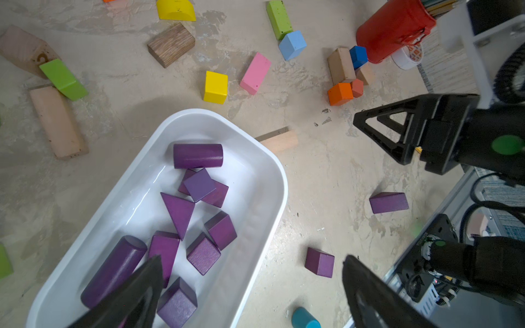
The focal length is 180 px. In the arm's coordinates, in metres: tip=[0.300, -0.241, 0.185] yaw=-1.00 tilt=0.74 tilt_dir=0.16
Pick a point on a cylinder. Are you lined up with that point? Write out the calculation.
Cylinder: at (192, 155)
Going straight down, the gripper lands at: (216, 226)
Error right in the image ≈ -0.030 m
Error up in the image ≈ 0.079 m
Image right, in the arm's axes = (cos(yaw), sin(yaw)) = (cos(-1.00), sin(-1.00)) = (0.540, -0.841)
Image up, in the arm's axes = (-sin(yaw), cos(yaw)) = (0.841, 0.540)
Move = error right · image right + error up · image up = -0.030 · (0.540, -0.841) + 0.079 · (0.841, 0.540) = (0.050, 0.068) m
Goal = tip + move = (0.300, -0.241) + (0.050, 0.068) = (0.350, -0.173) m
Distance to move = √(0.050² + 0.068²) = 0.084 m
Lined up (within 0.02 m)? 0.084 ≥ 0.02, so no
